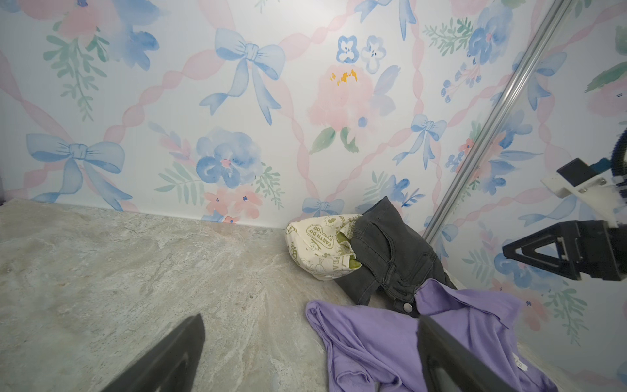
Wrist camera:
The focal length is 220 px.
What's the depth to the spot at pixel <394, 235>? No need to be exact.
About 54 cm
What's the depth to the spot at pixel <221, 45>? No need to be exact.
About 44 cm
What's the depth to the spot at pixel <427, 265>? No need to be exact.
About 50 cm
